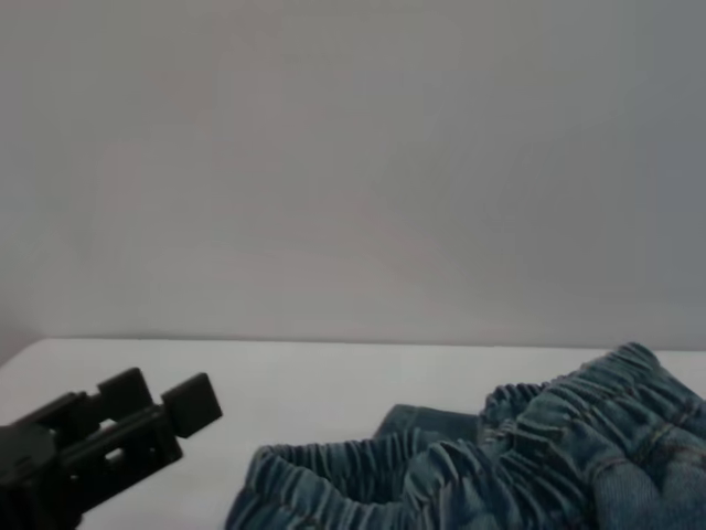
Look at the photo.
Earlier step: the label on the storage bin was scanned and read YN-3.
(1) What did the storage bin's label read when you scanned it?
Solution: YN-3
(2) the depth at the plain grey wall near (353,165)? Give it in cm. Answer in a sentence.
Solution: It's about 35.2 cm away.
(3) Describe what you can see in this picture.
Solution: A crumpled blue denim garment with a gathered elastic waistband lies on a white surface in front of a plain pale wall, with a black gripper at the lower left.
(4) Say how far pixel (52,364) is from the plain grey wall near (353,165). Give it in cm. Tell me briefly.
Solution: About 43.3 cm apart.
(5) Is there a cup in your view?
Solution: No, there isn't one.
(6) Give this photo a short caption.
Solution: Gathered denim on a white surface
